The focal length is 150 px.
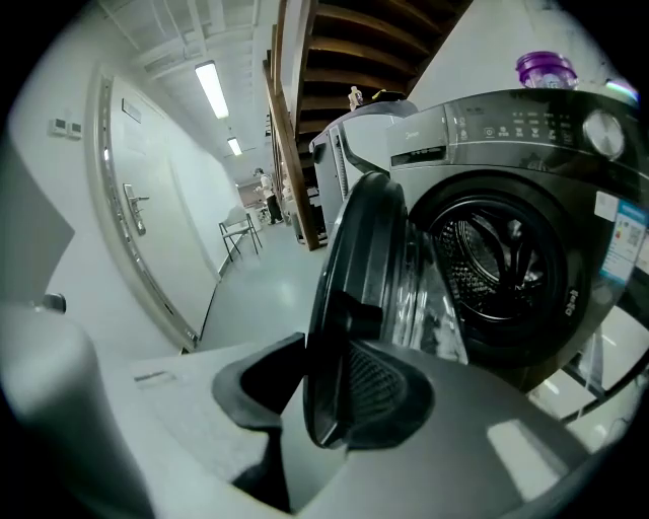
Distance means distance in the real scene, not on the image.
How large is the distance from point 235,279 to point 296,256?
768 millimetres

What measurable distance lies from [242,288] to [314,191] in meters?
1.43

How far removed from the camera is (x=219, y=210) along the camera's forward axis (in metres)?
2.33

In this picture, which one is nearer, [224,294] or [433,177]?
[433,177]

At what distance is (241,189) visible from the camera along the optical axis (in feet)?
12.72

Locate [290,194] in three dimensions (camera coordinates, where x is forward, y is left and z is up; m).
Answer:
(1.867, 0.471, 0.897)

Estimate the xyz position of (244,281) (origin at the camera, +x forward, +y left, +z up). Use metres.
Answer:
(1.544, 0.889, -0.200)

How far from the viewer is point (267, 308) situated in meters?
1.09

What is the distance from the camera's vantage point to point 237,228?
7.392ft

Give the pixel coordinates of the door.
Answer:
(355,253)

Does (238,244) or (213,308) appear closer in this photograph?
(213,308)

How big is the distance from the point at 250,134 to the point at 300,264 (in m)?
3.52

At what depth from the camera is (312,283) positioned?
1.26 m

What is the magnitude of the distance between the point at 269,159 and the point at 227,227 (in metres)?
2.82

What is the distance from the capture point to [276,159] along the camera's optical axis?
7.257ft

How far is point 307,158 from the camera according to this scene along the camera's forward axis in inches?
66.91

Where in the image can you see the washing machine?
(487, 133)

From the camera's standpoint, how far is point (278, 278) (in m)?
1.46

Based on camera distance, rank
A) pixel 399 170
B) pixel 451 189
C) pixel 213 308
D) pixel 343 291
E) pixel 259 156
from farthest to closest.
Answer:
pixel 259 156 → pixel 213 308 → pixel 399 170 → pixel 451 189 → pixel 343 291
